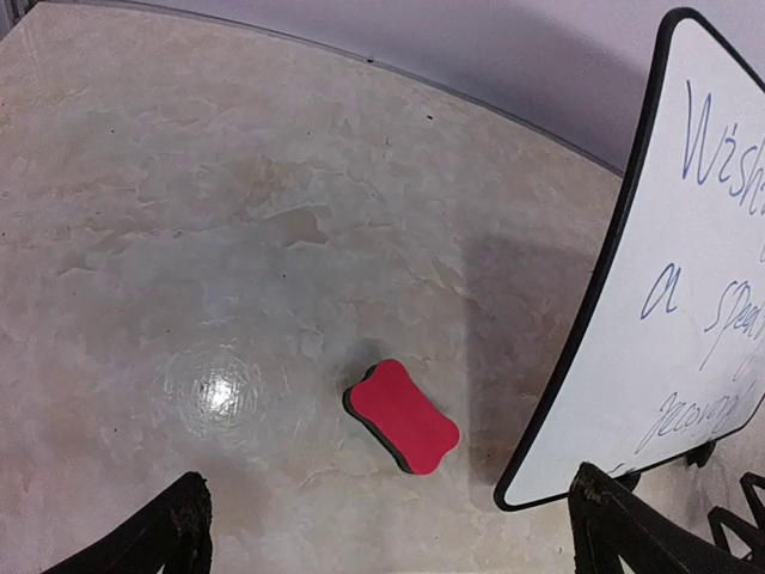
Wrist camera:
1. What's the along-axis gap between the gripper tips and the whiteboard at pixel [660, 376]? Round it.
11 centimetres
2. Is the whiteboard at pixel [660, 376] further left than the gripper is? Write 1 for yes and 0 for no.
0
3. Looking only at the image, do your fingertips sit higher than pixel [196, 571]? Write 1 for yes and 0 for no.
1
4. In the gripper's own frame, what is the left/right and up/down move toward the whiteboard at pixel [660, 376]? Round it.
17 centimetres right; 6 centimetres down
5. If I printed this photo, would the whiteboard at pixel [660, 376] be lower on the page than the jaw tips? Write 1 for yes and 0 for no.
0
